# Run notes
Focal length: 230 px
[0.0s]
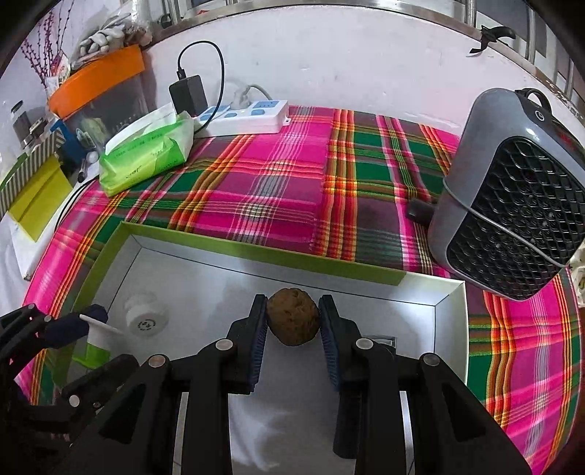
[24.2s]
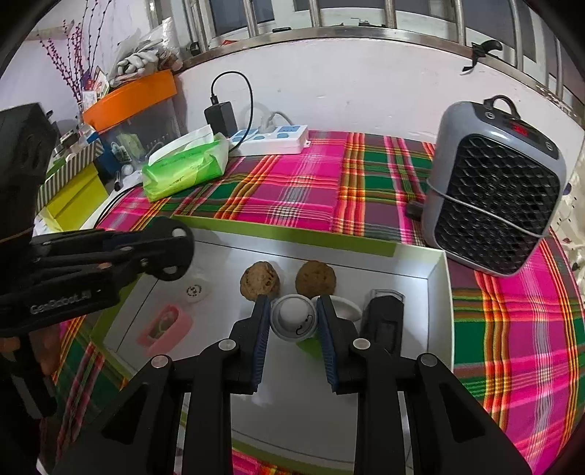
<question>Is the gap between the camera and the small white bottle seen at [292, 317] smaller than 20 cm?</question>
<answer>Yes</answer>
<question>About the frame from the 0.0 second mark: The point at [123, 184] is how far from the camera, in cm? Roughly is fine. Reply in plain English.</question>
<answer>22 cm.</answer>
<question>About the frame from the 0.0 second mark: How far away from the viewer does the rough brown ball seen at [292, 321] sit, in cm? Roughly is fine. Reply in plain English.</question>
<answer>It's roughly 10 cm from the lens.</answer>
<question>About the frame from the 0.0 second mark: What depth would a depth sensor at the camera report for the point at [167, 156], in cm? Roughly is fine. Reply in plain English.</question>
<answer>Roughly 21 cm from the viewpoint.</answer>
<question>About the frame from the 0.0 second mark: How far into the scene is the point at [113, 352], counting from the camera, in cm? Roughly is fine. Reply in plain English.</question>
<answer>The point at [113, 352] sits about 11 cm away.</answer>
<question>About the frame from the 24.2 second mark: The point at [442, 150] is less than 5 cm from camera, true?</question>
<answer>No</answer>
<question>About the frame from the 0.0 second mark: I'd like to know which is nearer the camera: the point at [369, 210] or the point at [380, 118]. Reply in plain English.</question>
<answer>The point at [369, 210], I think.</answer>
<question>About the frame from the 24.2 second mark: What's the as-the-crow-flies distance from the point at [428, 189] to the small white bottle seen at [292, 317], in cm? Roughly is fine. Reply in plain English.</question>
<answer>They're about 14 cm apart.</answer>
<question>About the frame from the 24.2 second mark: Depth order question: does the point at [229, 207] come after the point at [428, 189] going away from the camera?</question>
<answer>Yes</answer>
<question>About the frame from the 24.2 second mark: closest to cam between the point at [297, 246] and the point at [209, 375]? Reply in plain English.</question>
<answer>Should be the point at [209, 375].</answer>
